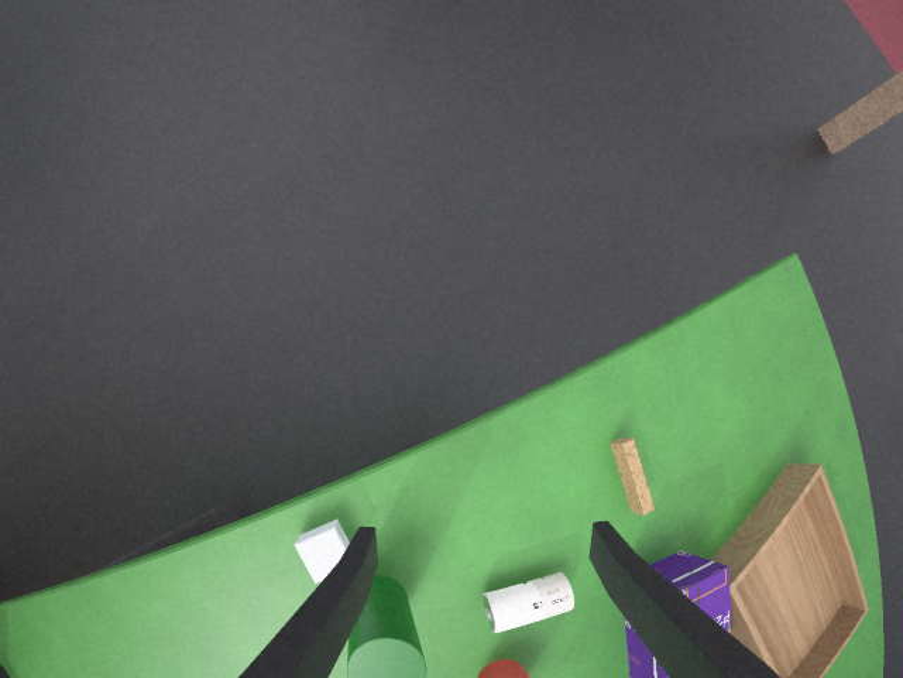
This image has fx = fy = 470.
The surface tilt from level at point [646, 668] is 90 deg.
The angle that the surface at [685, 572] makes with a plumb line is 0 deg.
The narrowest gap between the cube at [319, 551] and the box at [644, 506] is 17.4 centimeters.
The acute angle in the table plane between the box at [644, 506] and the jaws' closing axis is 71 deg.
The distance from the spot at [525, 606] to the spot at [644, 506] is 9.9 centimeters.
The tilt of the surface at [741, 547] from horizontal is 90 deg.
